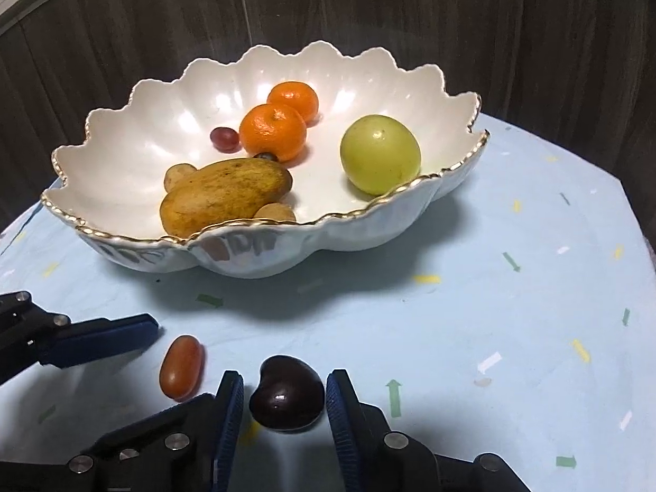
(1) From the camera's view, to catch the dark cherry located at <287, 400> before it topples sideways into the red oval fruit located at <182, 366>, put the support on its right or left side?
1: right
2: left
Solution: 2: left
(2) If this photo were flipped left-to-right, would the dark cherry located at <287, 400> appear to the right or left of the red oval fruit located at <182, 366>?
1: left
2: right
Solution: 1: left
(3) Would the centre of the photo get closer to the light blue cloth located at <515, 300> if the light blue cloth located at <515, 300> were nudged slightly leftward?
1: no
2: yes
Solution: 2: yes
